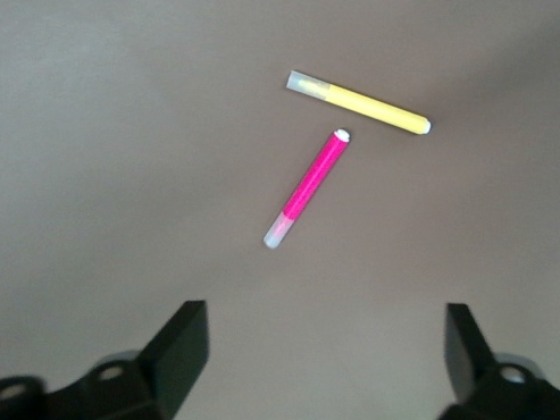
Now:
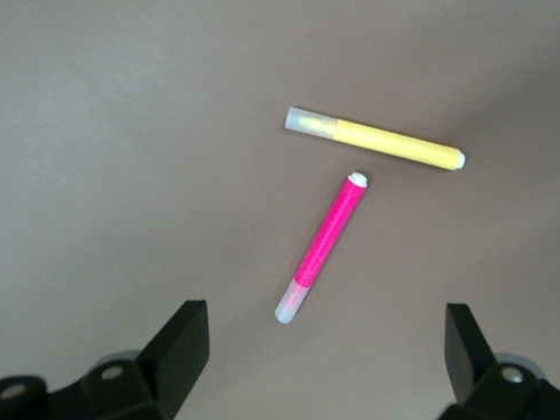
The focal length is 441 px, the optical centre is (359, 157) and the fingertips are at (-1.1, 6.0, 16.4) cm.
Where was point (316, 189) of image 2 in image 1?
[306, 140]
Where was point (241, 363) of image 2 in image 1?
[231, 279]
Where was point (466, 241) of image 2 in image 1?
[426, 194]
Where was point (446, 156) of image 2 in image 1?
[416, 122]
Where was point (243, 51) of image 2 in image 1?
[256, 19]
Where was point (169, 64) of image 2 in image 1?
[192, 23]
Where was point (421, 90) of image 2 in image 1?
[402, 66]
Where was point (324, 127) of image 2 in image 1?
[318, 90]
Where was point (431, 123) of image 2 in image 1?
[407, 94]
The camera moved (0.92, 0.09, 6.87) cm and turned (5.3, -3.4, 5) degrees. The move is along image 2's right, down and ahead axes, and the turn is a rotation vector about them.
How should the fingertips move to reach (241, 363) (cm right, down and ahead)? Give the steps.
Match in image 1: (231, 279)
Lens distortion: small
Corrected for the turn = (231, 279) rotated by (-5.3, 3.4, -5) degrees = (268, 332)
Disparity in y = 332 - 363 = -31 px
Pixels from centre = 332 - 157 = 175 px
Depth = (focal length × move down - pixels from centre × move ahead) / disparity = (441 × 0.09 - 175 × 6.87) / (-31) = (39.69 - 1202.25) / (-31) = -1162.56 / (-31) = 37.5 cm
Right of the camera ≈ -10.1 cm
Down from the camera ≈ 17.7 cm
Offset = (right, down, depth) - fingertips = (-10.1, 17.7, 37.5) - (-1.1, 6.0, 16.4) = (-9.0, 11.7, 21.1) cm
Is that point where the fingertips would close? no
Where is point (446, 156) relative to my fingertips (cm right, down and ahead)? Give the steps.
Match in image 1: (416, 122)
Lens distortion: small
Corrected for the turn = (416, 122) rotated by (-5.3, 3.4, -5) degrees = (441, 157)
Disparity in x = 441 - 446 = -5 px, too small to triangulate
Depth by eye ≈ 32.6 cm
Right of the camera = (x - centre x) × depth / focal length = (446 - 359) × 32.6 / 441 = 6.4 cm
Down from the camera = (y - centre y) × depth / focal length = (156 - 157) × 32.6 / 441 = -0.1 cm
Offset = (right, down, depth) - fingertips = (6.4, -0.1, 32.6) - (-1.1, 6.0, 16.4) = (7.5, -6.1, 16.2) cm
Is that point where the fingertips would close? no
